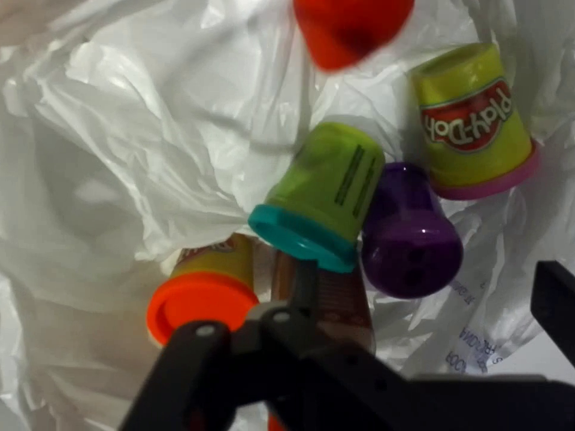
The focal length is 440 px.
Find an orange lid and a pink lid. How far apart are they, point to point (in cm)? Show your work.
Orange lid: pixel (203, 300), depth ≈ 19.7 cm
Pink lid: pixel (492, 185), depth ≈ 18.7 cm
Gap across the image ≈ 13.6 cm
Depth gap = 19.7 - 18.7 = 1.0 cm
Distance = √(gap across the image² + depth gap²) = √(13.6² + 1.0²) = 13.6 cm
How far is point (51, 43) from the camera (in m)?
0.171
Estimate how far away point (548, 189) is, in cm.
19.3
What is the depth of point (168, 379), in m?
0.093
